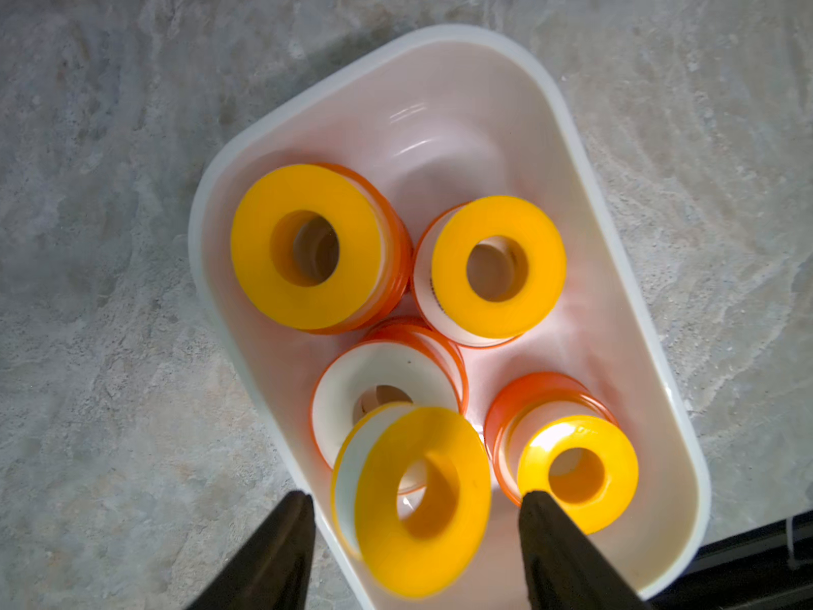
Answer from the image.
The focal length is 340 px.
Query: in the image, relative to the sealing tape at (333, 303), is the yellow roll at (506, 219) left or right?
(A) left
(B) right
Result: B
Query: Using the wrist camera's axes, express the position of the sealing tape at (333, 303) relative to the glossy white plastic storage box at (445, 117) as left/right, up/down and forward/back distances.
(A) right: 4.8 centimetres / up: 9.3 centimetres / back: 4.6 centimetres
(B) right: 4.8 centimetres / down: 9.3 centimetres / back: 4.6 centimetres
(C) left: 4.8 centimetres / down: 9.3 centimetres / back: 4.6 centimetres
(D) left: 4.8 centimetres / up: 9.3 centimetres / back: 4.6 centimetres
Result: C
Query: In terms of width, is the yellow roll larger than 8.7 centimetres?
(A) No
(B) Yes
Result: A
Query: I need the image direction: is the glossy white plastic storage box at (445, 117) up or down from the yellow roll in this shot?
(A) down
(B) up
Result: B
